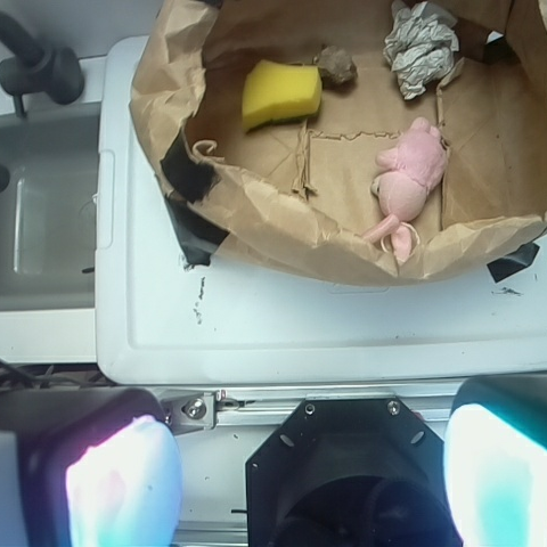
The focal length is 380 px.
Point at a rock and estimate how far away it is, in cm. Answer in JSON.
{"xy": [337, 66], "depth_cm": 27.5}
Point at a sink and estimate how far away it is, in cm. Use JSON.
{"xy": [19, 215], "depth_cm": 37.0}
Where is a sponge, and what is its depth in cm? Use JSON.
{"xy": [282, 92], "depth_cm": 26.6}
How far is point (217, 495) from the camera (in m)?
0.28
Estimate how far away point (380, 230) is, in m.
0.26
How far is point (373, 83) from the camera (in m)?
0.30
